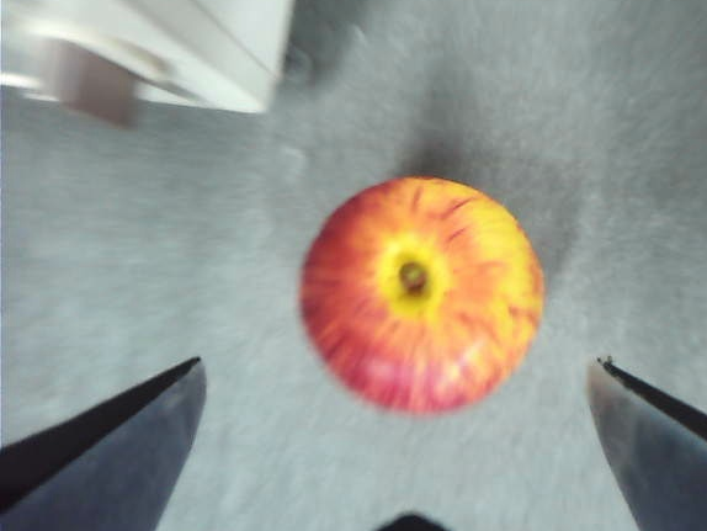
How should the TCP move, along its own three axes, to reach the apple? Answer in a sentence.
Relative to the gripper's fingertips, the apple is positioned 6 millimetres right, 10 millimetres up and 28 millimetres forward.
